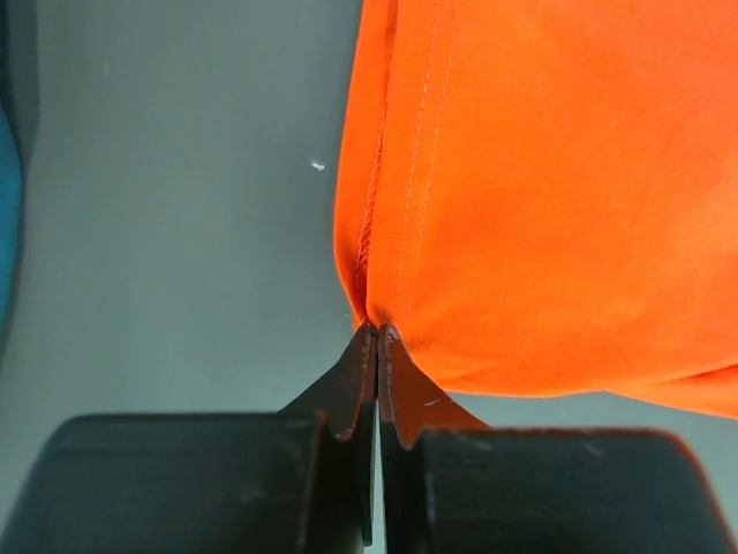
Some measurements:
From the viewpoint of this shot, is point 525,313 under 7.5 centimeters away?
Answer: No.
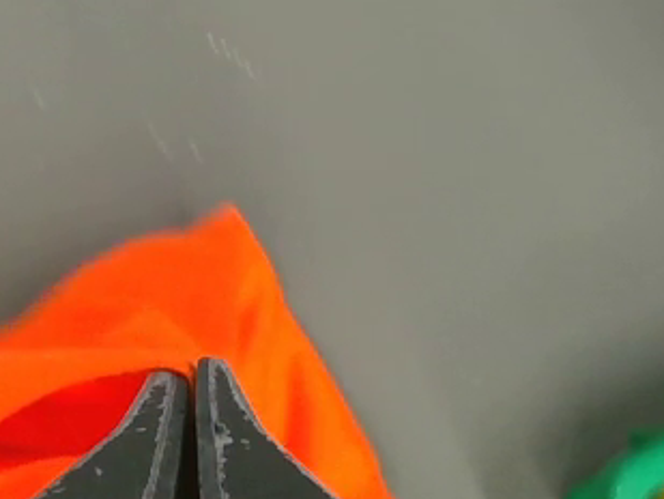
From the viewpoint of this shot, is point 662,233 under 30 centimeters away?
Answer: No.
